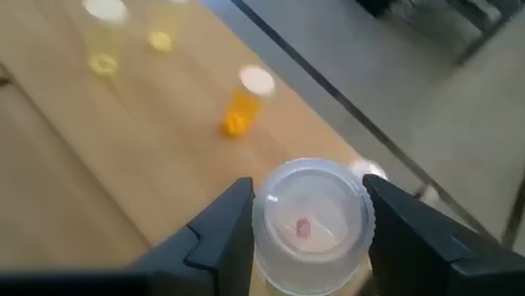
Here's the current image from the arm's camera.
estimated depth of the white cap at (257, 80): 0.9ft
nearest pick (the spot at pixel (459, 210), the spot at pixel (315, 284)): the spot at pixel (315, 284)
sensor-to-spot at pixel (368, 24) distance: 8.4ft
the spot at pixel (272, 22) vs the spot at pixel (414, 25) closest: the spot at pixel (272, 22)
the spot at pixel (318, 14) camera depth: 7.9ft
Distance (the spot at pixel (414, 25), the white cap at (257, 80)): 9.7ft
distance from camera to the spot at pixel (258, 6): 7.2ft
